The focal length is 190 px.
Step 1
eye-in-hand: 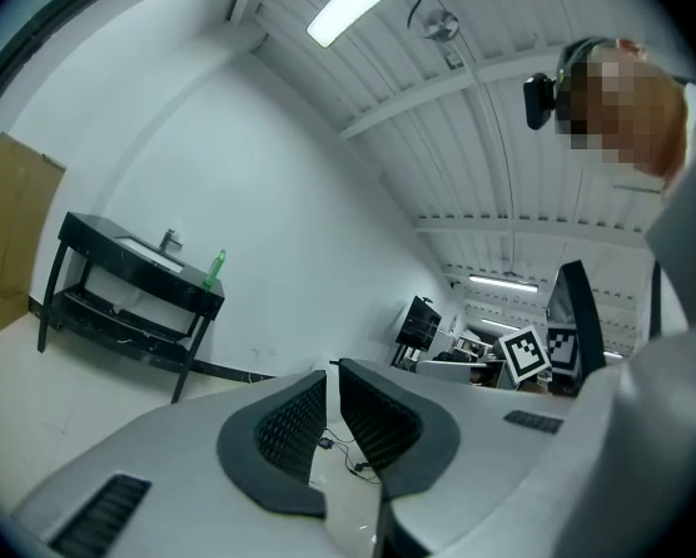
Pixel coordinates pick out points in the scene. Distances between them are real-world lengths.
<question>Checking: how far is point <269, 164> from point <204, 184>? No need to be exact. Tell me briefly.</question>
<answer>Roughly 55 centimetres in a straight line.</answer>
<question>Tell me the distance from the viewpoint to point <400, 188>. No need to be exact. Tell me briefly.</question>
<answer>239 centimetres, roughly.</answer>
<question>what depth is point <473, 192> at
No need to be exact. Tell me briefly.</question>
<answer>187 centimetres or so.</answer>
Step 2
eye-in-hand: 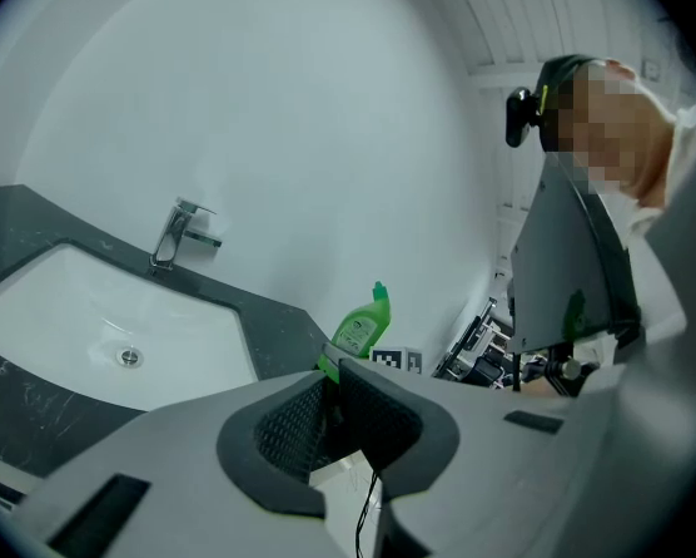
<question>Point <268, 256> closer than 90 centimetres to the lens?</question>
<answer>Yes</answer>
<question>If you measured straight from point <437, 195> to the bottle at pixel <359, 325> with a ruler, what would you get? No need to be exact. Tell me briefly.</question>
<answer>Roughly 98 centimetres in a straight line.</answer>
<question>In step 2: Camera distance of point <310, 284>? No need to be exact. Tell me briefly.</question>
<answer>Estimated at 70 centimetres.</answer>
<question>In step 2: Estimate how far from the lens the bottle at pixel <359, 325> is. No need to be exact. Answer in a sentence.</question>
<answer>The bottle at pixel <359, 325> sits about 39 centimetres away.</answer>
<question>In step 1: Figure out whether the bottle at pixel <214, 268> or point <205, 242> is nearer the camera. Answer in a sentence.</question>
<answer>I'd say the bottle at pixel <214, 268>.</answer>
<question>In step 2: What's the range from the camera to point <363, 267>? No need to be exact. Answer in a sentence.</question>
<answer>The depth is 84 centimetres.</answer>
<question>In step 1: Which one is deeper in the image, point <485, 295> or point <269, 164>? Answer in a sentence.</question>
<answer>Point <485, 295> is the more distant one.</answer>
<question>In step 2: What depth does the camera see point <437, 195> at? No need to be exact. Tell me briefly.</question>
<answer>Estimated at 100 centimetres.</answer>
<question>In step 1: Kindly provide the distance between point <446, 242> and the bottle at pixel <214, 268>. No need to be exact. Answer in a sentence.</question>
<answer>My estimate is 335 centimetres.</answer>
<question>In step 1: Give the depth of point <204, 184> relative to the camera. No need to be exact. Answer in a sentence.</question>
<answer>The camera is 106 centimetres from point <204, 184>.</answer>
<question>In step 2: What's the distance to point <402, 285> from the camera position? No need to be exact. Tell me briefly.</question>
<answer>Roughly 112 centimetres.</answer>
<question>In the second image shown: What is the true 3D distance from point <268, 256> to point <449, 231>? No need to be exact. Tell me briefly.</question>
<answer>Around 125 centimetres.</answer>
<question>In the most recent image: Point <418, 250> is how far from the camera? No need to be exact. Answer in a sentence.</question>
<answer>That's 108 centimetres.</answer>
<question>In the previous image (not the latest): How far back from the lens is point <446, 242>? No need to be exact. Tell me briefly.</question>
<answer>Estimated at 311 centimetres.</answer>
